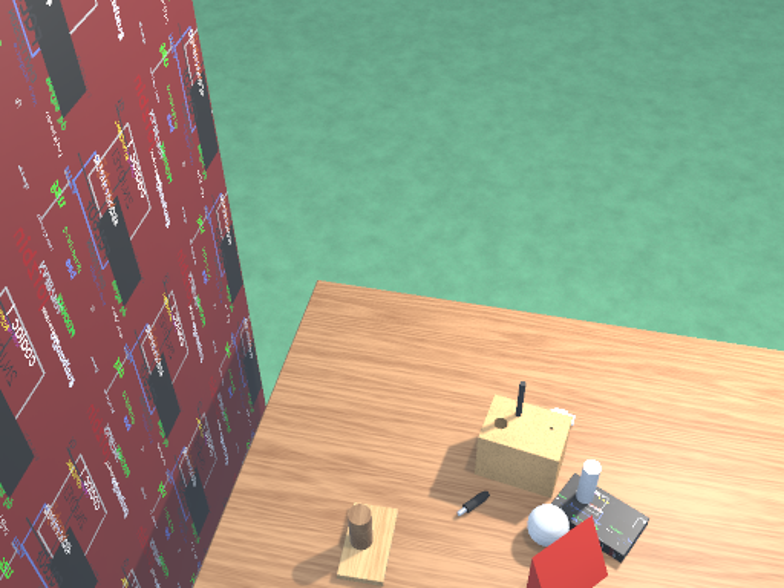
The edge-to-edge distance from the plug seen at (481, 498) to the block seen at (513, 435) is 2.0cm.
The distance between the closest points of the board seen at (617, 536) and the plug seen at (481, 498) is 6.3cm.
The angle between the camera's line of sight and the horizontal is 45 deg.
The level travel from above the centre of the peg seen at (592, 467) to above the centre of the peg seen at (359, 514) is 24.3cm.
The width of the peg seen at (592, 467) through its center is 1.8cm.
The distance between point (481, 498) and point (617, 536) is 14.6cm.
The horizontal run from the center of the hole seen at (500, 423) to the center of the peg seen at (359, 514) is 18.2cm.
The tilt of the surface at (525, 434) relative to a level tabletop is 0 deg.
